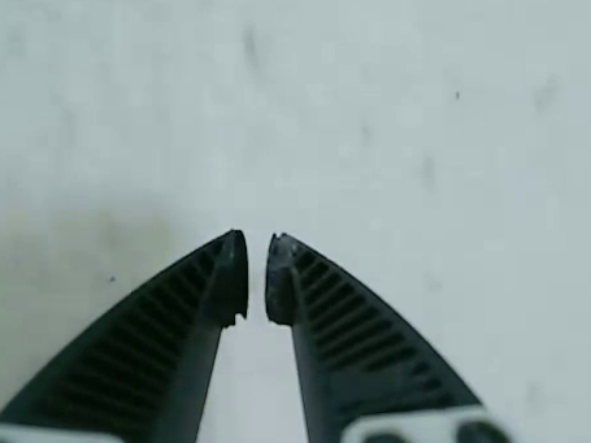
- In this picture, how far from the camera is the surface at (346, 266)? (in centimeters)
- 16.4 cm.
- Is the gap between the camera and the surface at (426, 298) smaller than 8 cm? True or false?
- false
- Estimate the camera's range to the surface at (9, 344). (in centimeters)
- Roughly 13.2 cm.
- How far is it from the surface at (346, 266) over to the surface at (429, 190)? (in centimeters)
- It's about 3.6 cm.
